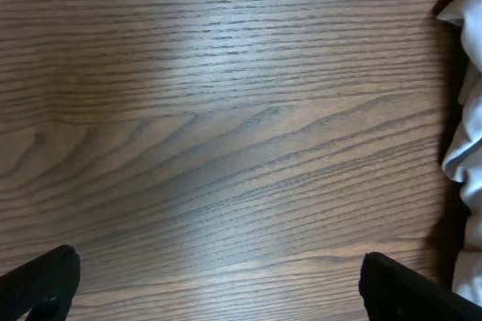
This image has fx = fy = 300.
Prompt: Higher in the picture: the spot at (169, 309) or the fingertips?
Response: the fingertips

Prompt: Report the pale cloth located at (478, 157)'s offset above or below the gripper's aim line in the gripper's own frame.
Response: down by 2.4 cm

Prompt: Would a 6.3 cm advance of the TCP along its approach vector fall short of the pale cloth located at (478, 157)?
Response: yes

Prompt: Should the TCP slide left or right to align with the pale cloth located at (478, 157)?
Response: right

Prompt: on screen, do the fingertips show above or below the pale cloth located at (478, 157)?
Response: below

